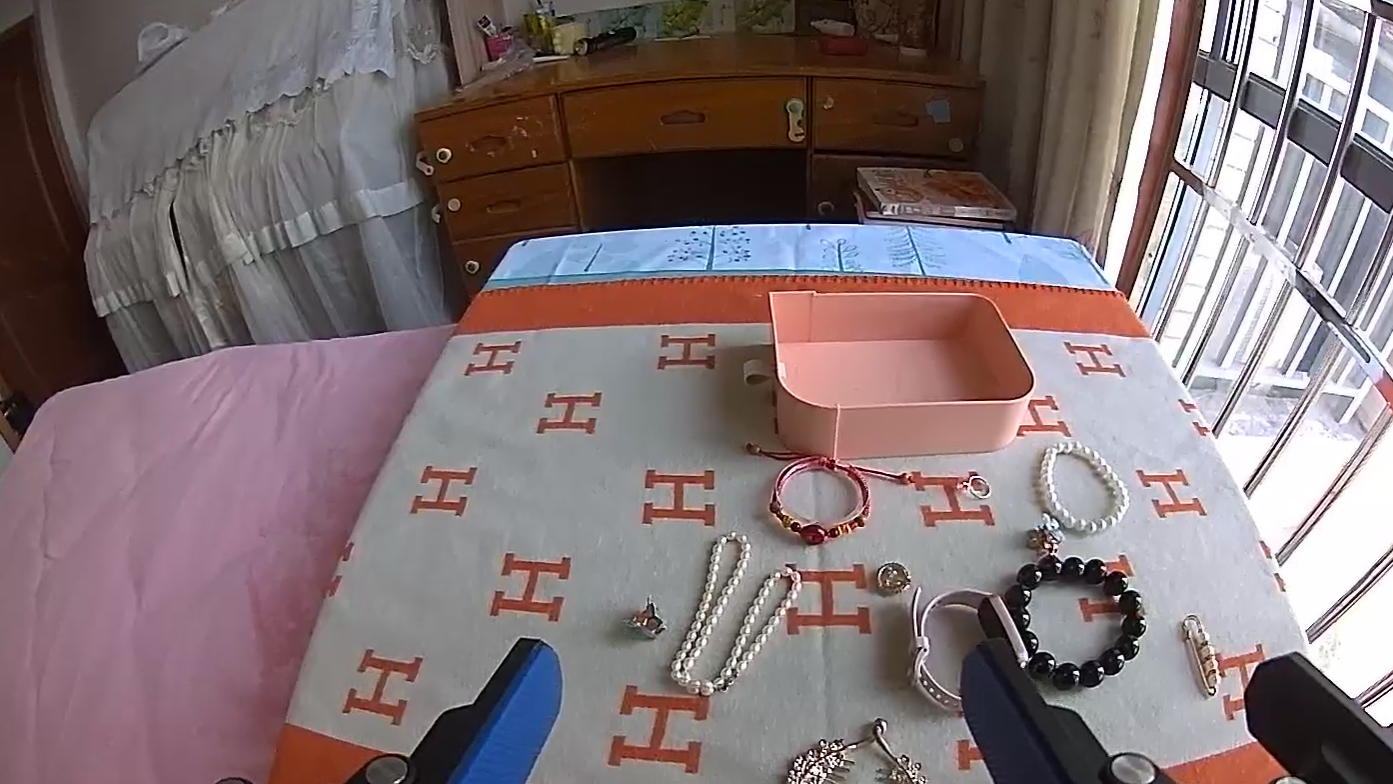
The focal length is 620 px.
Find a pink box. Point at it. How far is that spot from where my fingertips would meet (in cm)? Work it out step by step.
Where the fingertips would meet: pixel (762, 632), depth: about 13.1 cm
Pink box: pixel (875, 373), depth: about 46.1 cm
Ahead = object depth - fingertip depth = 46.1 - 13.1 = 33.0 cm
Right of the fingertips: about 8.5 cm
Down from the fingertips: about -10.9 cm
Straight-line distance = sqrt(ahead^2 + right^2 + down^2) = sqrt(33.0^2 + 8.5^2 + (-10.9)^2) = 35.8 cm
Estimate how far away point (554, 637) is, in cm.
32.3
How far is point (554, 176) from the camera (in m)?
1.152
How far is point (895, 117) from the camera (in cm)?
105.8
